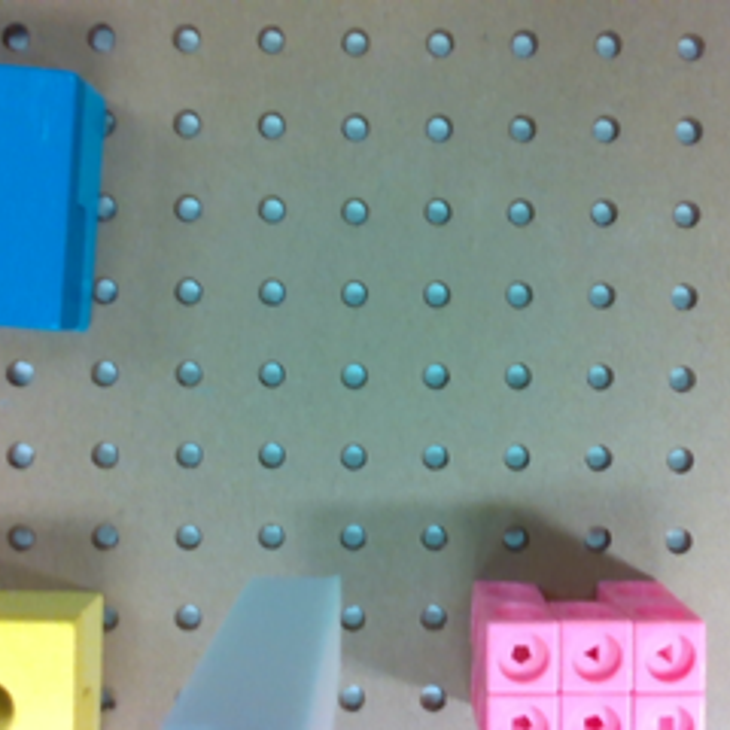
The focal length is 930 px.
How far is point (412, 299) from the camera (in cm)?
28.7
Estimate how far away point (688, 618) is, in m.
0.256
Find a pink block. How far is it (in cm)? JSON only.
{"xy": [597, 631], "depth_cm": 25.3}
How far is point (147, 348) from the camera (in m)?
0.286
